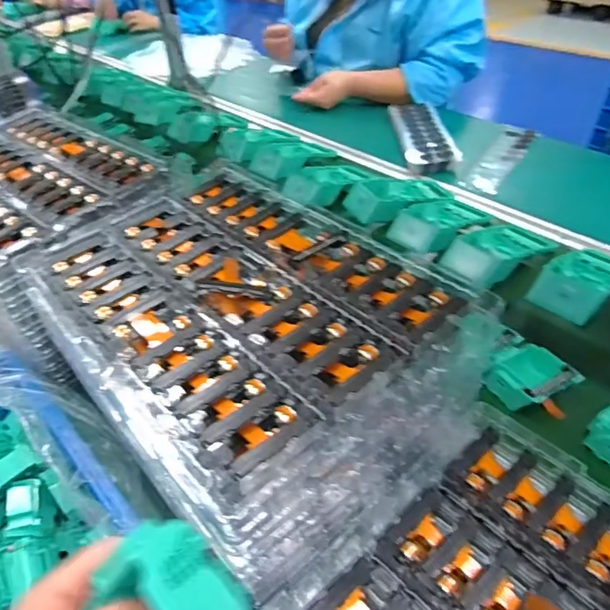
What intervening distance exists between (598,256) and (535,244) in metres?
0.10

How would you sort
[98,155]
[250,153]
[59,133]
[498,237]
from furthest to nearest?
[250,153]
[498,237]
[59,133]
[98,155]

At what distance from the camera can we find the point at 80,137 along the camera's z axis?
74.0cm

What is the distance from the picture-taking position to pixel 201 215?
1.781ft

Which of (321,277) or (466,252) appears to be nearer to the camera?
(321,277)

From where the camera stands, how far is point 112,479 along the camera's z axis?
476 mm

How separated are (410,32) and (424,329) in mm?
1123

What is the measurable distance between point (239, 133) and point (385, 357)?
972 mm

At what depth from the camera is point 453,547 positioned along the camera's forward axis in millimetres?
370

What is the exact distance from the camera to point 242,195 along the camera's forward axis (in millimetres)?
572

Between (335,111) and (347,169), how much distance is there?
428 mm

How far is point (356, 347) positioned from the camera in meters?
0.38

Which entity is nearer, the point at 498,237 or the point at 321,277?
the point at 321,277

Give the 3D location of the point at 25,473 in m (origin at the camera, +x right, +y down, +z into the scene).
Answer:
(-0.335, 0.202, 0.549)

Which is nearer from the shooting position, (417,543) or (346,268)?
(417,543)

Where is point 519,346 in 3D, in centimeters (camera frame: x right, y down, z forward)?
(26.0, 5.5, 62.5)

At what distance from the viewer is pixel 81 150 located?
700mm

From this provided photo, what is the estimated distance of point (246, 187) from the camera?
0.58m

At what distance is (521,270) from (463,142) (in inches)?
19.71

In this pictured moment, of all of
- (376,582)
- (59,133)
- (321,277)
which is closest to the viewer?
(376,582)

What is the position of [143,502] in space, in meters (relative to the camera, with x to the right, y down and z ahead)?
(-0.162, 0.197, 0.462)

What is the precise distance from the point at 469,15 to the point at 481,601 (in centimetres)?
129.9

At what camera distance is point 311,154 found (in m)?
1.10
